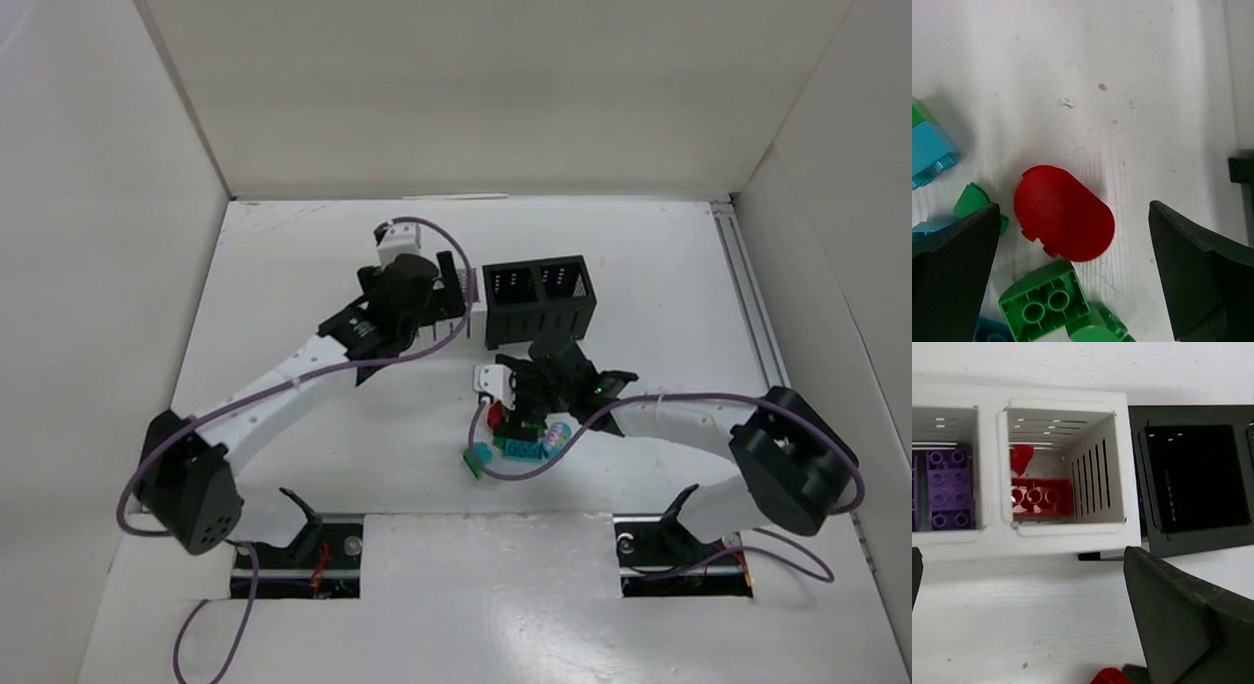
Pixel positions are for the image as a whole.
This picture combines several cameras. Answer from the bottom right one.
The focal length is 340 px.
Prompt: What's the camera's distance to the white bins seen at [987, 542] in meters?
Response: approximately 0.200m

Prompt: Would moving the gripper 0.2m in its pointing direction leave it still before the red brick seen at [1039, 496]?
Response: no

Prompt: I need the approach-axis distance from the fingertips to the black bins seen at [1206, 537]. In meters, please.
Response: approximately 0.055m

